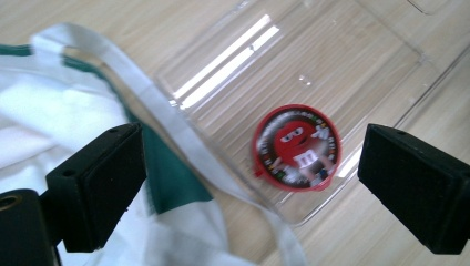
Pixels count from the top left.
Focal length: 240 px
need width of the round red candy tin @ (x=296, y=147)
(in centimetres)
Around 6.3 centimetres

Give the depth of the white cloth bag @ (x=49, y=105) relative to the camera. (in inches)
Around 8.2 inches

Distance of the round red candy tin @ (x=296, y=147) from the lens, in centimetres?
Around 17.0 centimetres

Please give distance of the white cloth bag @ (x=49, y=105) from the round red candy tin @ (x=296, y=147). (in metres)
Around 0.212 metres

